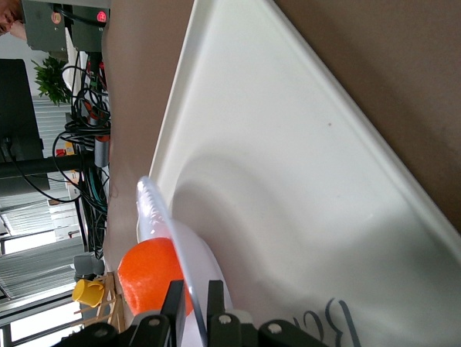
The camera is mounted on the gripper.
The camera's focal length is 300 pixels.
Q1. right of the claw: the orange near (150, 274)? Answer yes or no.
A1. no

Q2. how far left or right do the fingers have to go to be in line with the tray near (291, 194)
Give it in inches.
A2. The left-right offset of the tray near (291, 194) with respect to the end effector is 1.9 inches to the right.

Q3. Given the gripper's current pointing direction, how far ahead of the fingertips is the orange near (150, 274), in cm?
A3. The forward distance from the fingertips along the gripper's pointing direction to the orange near (150, 274) is 6.1 centimetres.

